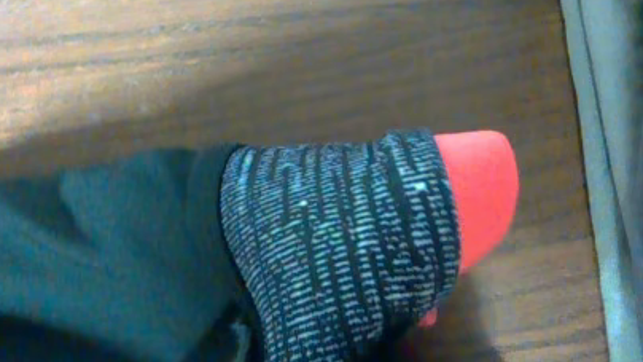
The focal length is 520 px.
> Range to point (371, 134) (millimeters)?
166
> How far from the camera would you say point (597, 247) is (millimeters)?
156
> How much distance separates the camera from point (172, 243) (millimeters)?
162
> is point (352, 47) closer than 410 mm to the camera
Yes.
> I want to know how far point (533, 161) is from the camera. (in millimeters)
160
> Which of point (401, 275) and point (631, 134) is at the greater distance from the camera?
point (631, 134)
